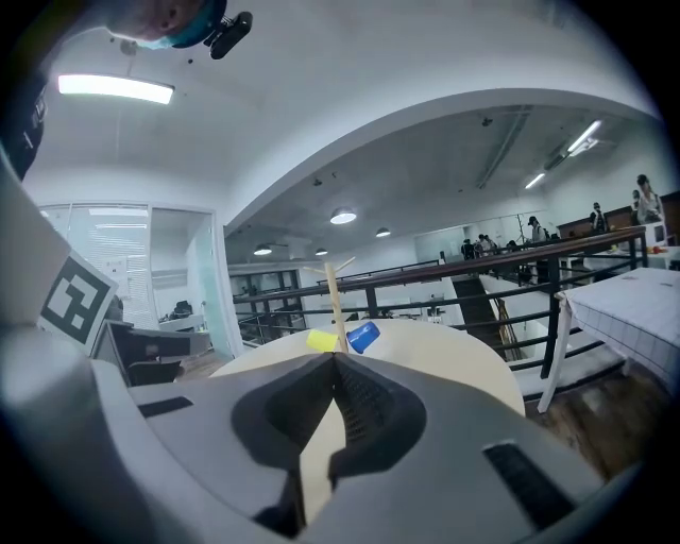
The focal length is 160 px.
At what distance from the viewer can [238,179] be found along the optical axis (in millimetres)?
1888

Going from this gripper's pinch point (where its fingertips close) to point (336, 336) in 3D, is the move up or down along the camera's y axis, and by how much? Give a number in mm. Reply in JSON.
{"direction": "down", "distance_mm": 122}

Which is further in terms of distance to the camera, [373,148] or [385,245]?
[385,245]

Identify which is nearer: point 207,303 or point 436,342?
point 436,342

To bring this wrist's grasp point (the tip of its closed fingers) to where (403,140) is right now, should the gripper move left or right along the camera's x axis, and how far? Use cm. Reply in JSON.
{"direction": "right", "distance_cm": 126.2}

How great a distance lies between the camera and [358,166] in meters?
3.038

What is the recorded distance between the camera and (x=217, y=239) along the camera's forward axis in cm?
195.4

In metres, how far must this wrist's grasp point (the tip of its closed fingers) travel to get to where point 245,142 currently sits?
2.859

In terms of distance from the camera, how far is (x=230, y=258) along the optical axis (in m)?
4.334

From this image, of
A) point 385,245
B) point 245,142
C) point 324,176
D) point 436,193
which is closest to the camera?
point 245,142

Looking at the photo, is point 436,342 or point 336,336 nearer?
point 336,336

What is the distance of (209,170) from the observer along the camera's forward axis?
1829 mm

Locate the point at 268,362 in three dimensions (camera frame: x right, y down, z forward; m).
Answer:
(-0.280, 0.360, 0.575)

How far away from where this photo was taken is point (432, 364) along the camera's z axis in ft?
1.255

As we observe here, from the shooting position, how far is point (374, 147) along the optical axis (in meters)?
2.524

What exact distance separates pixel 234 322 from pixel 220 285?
1.846ft

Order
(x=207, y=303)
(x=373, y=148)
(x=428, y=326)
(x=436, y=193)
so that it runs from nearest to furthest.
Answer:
(x=428, y=326) < (x=207, y=303) < (x=373, y=148) < (x=436, y=193)

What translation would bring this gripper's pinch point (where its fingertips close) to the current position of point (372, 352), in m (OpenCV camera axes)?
(0.136, 0.232, 0.439)

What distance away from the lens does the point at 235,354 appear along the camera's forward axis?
1.930 meters

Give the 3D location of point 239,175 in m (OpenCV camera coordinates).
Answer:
(-1.383, -1.400, 1.855)

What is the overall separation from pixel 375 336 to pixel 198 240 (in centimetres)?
300.8

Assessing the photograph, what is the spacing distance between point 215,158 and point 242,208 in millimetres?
1262

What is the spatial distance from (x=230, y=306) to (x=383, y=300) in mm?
5132

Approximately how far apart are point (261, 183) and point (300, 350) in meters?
1.806

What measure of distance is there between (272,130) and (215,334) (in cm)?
305.5

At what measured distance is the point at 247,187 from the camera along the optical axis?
69.25 inches

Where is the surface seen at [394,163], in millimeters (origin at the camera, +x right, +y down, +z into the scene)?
(1281, -2486, 3041)
